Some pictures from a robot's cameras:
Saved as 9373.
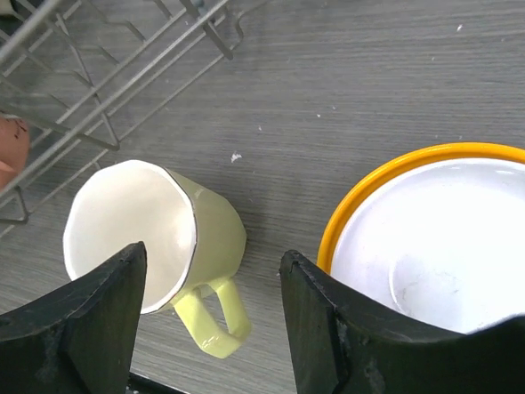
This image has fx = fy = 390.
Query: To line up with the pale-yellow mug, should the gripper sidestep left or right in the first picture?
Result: left
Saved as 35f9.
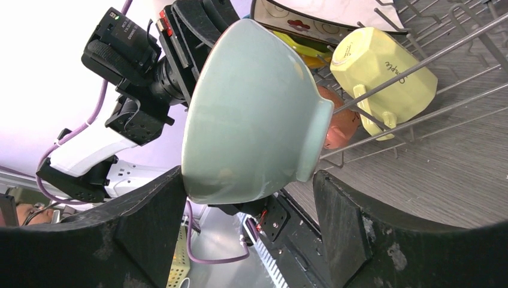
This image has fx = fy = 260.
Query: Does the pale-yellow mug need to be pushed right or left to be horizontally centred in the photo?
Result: left
